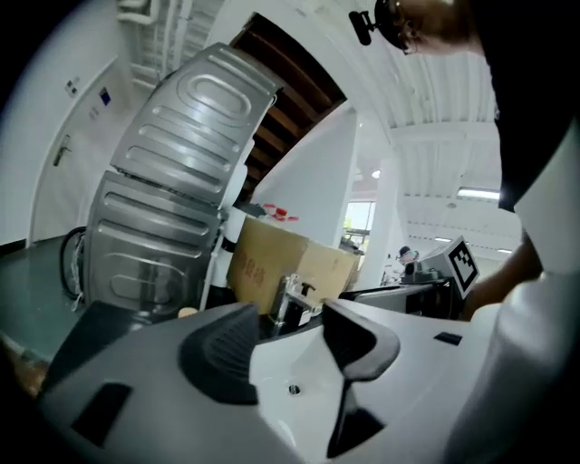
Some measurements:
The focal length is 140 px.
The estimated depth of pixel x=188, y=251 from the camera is 45.9 centimeters.
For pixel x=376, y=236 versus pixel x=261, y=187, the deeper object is pixel x=261, y=187.
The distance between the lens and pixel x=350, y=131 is 114.0 centimeters.
